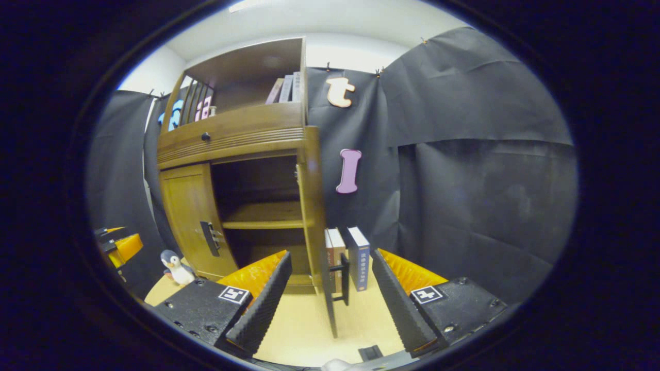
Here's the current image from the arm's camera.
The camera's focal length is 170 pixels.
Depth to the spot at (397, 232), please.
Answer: ~113.4 centimeters.
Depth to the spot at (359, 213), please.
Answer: ~111.3 centimeters.
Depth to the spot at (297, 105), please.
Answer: ~38.7 centimeters.
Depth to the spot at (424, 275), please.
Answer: ~8.8 centimeters.
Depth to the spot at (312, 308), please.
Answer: ~45.5 centimeters.
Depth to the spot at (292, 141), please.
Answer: ~39.4 centimeters.
